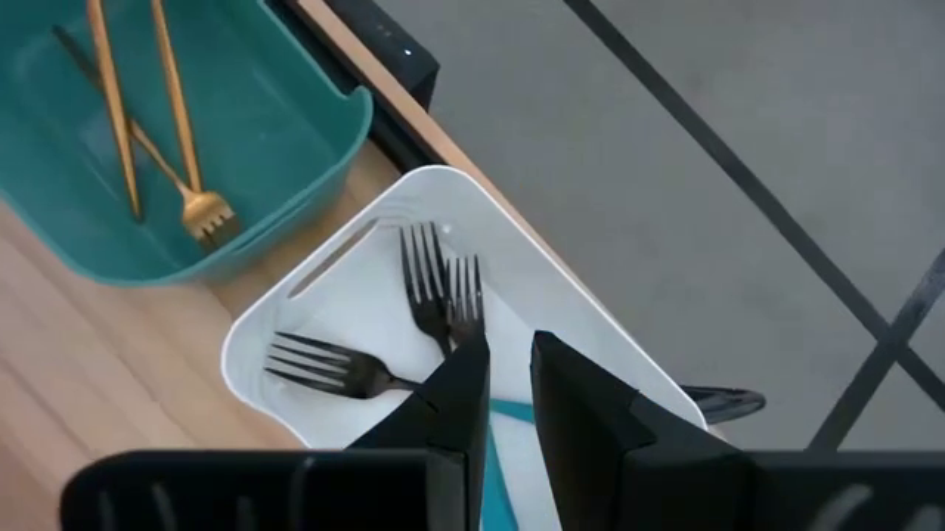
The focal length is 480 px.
Panning a tight window horizontally from the gold fork near (x=211, y=221) toward the dark fork near (x=424, y=278): is that a pan to the left or right?
[A] right [B] left
A
Starting at the dark fork near (x=424, y=278) and applying the offset to the gold fork near (x=211, y=221) twice, on which side of the gold fork near (x=211, y=221) do you land, right or left?
[A] right [B] left
B
Does moving the teal bin near (x=281, y=127) to the image centre require decreasing its x-coordinate?
[A] no [B] yes
A
Would swinging the camera right bring the teal bin near (x=281, y=127) closer to the middle of the image?
[A] yes [B] no
B
